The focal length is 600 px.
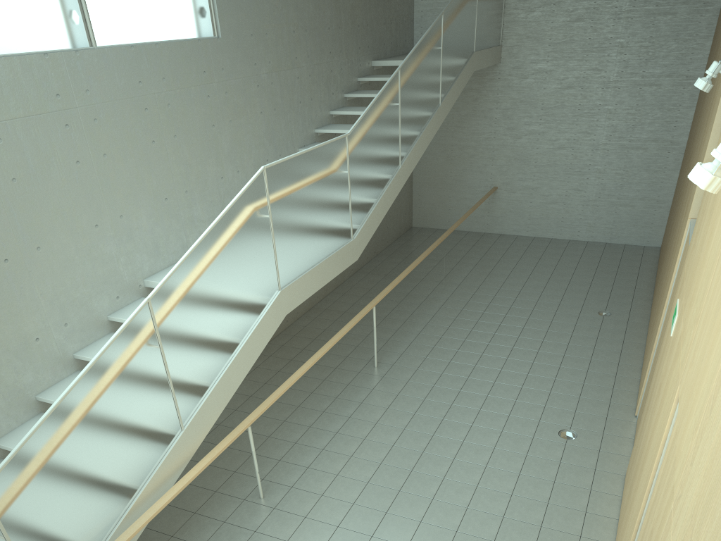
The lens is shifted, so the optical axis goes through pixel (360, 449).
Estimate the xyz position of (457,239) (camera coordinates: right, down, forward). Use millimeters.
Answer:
(1865, -4054, 11525)

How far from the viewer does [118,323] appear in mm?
5702

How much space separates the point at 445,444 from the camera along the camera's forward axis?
6122 mm

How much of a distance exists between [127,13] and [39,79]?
1.20 metres

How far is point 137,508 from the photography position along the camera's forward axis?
13.7 feet

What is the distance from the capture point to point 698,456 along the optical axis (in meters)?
1.97

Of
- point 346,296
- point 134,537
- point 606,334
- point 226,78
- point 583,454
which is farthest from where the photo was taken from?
point 346,296

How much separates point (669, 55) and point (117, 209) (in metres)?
8.76

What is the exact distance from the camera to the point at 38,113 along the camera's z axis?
4.54m

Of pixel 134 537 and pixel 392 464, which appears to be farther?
pixel 392 464

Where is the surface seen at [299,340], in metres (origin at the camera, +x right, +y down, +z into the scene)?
(-0.84, -1.50, 8.22)

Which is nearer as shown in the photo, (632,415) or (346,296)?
(632,415)

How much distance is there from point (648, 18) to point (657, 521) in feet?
31.7

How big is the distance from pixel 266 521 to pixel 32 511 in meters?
2.17

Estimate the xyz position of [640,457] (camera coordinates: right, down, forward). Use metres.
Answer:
(2.03, 0.06, 4.35)

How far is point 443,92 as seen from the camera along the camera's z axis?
7994 millimetres

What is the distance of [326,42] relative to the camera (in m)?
7.94

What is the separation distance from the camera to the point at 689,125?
952cm

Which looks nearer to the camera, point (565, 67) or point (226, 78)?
point (226, 78)

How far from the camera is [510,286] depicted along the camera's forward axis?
31.1 ft

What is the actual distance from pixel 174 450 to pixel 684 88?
32.2ft

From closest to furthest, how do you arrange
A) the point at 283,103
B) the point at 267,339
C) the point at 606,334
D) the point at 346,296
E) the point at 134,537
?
the point at 134,537 < the point at 267,339 < the point at 283,103 < the point at 606,334 < the point at 346,296

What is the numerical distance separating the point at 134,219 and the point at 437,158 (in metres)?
7.58
